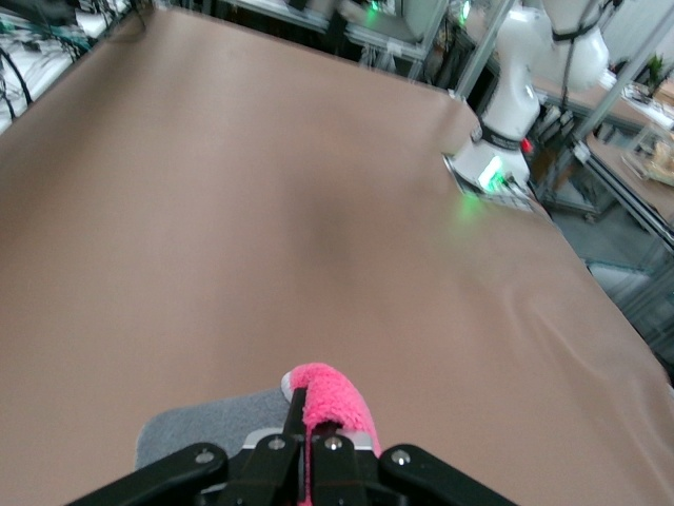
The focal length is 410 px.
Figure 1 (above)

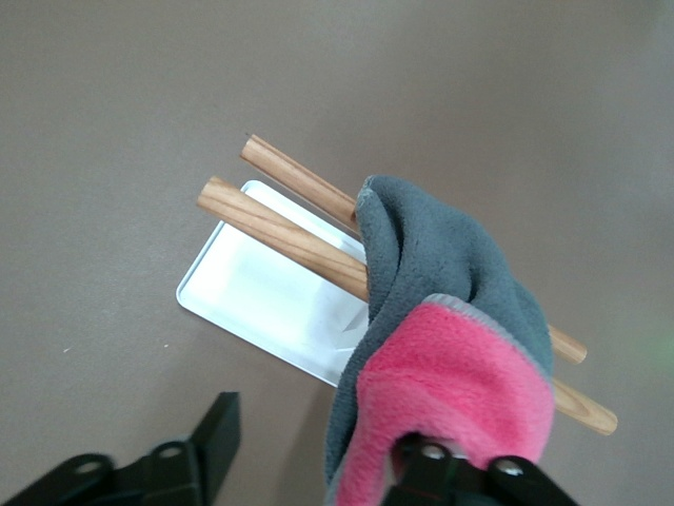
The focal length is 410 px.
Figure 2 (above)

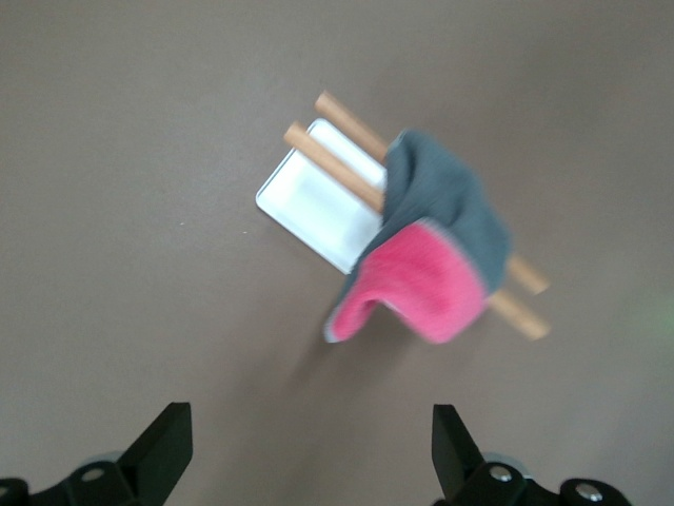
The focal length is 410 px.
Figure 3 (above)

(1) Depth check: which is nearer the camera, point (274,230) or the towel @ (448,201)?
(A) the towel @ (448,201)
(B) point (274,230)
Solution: (A) the towel @ (448,201)
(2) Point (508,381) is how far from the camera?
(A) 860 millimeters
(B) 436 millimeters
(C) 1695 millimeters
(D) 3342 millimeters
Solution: (B) 436 millimeters
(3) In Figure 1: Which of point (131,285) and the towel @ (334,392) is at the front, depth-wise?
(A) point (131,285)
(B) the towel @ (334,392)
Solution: (B) the towel @ (334,392)
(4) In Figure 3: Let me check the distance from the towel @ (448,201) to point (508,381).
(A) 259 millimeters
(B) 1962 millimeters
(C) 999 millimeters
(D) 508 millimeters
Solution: (A) 259 millimeters
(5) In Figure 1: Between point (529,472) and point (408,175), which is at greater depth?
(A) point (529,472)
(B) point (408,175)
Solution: (B) point (408,175)
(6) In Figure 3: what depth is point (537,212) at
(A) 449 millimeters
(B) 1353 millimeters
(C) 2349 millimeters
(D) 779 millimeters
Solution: (A) 449 millimeters
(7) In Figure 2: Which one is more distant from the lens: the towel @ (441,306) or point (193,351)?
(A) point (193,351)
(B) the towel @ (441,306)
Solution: (A) point (193,351)
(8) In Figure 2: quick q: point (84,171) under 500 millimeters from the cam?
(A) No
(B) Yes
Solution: (B) Yes
